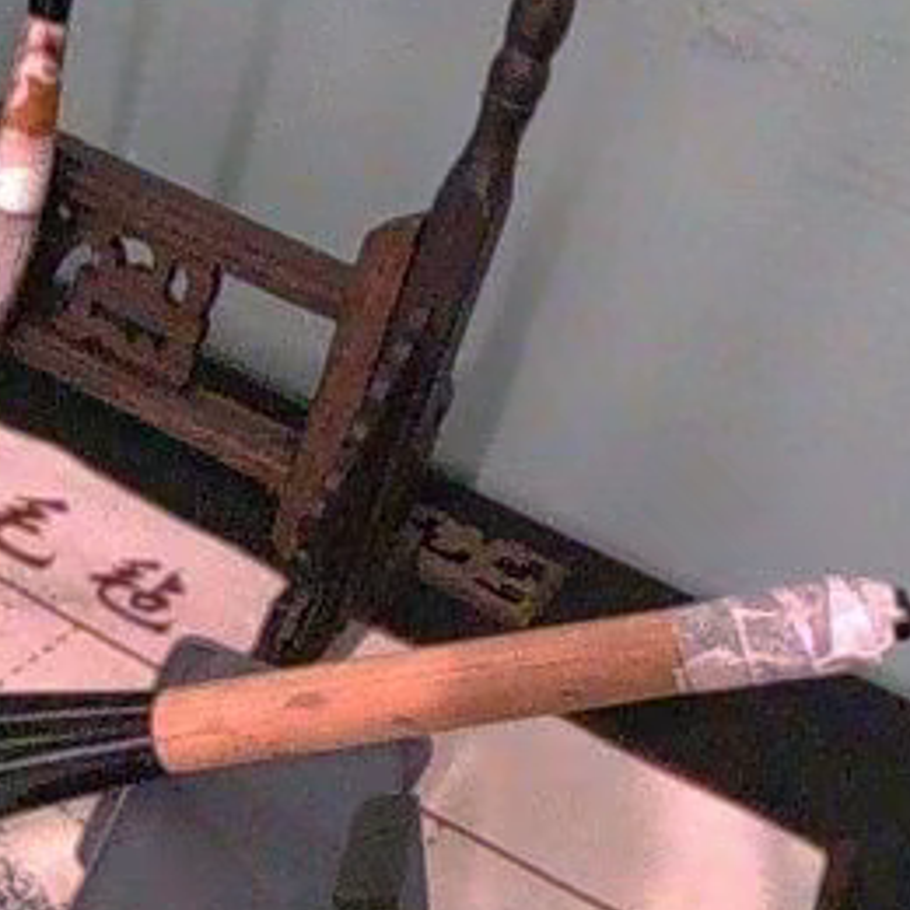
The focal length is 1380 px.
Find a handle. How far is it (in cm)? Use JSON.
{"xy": [834, 624], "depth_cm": 20.5}
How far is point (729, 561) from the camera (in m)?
0.455
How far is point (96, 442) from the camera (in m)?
0.399
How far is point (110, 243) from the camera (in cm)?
32.4
